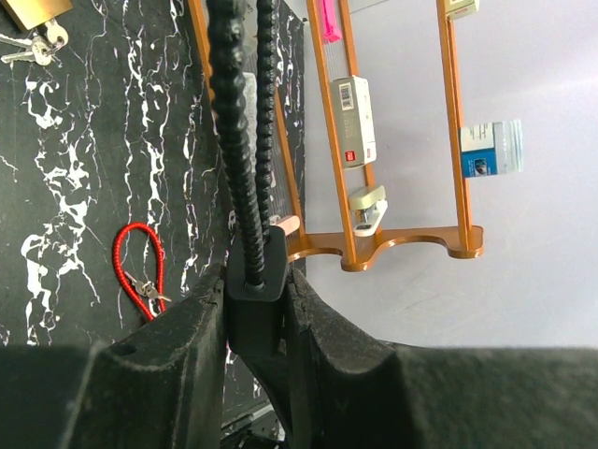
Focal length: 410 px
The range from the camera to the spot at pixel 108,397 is 4 cm.
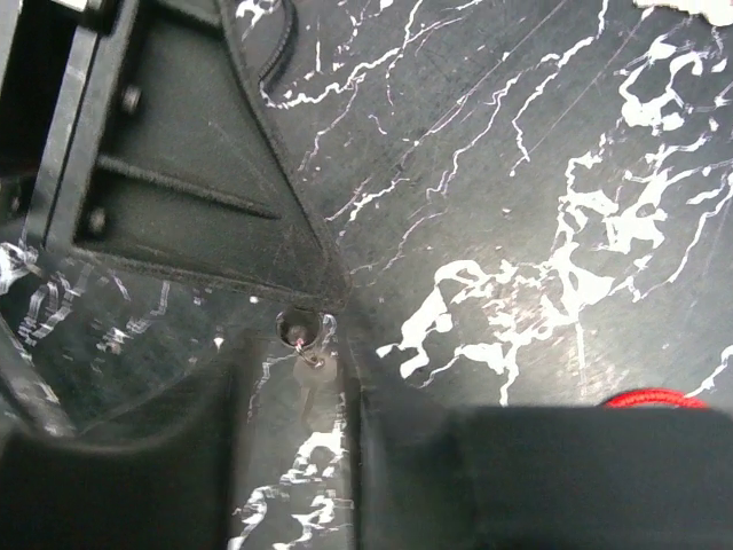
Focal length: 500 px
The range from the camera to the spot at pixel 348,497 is 23 cm.
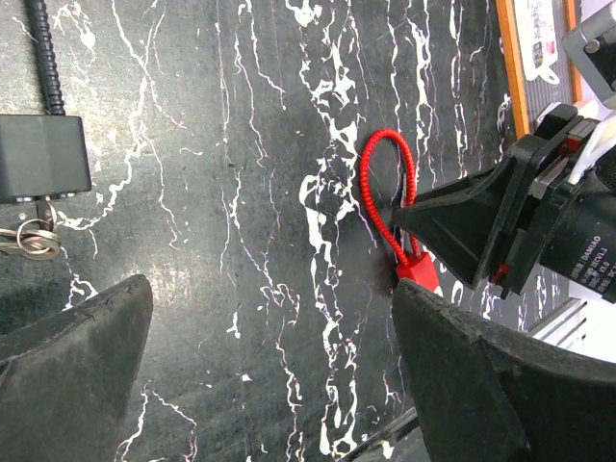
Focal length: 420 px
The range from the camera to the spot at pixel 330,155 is 28 cm.
